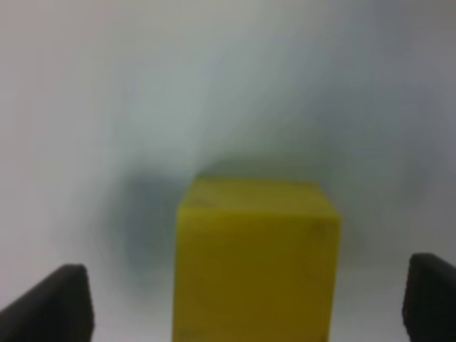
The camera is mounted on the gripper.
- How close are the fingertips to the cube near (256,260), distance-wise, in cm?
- About 1.3 cm.
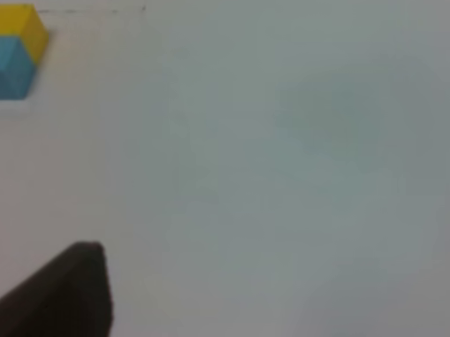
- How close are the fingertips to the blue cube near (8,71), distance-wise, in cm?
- About 32.4 cm.
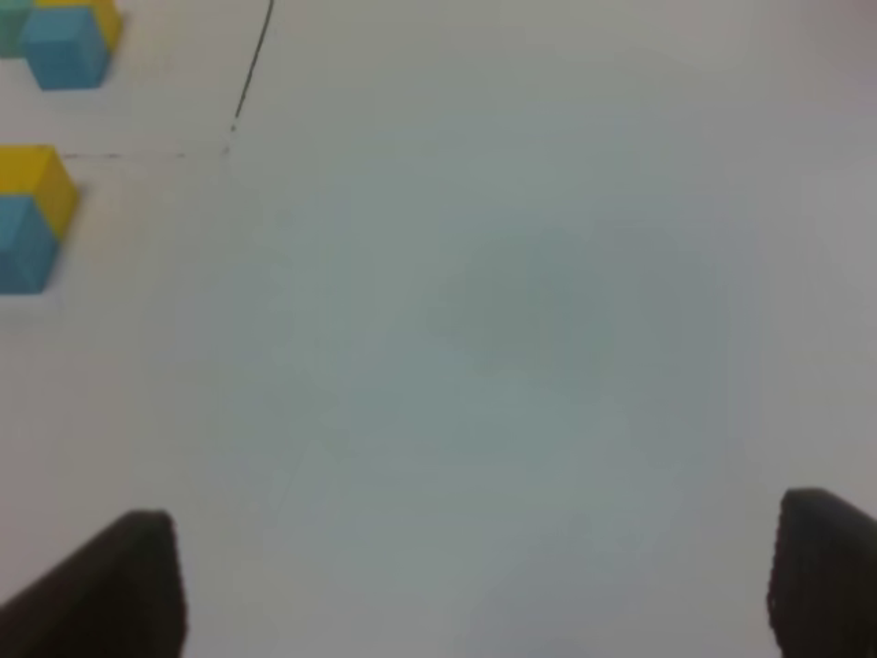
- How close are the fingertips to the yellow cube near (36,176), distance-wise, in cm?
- About 35.1 cm.
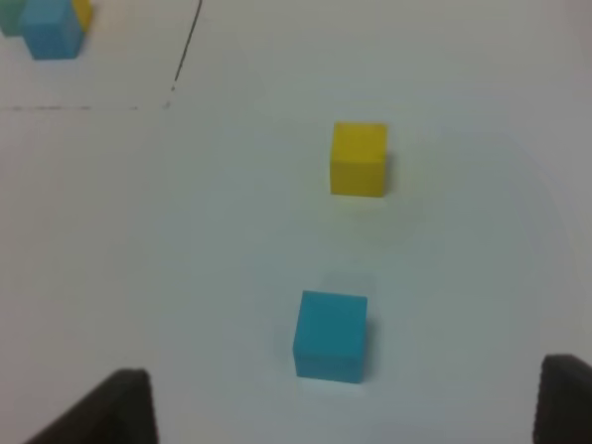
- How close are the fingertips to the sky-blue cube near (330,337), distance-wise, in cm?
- About 22.2 cm.
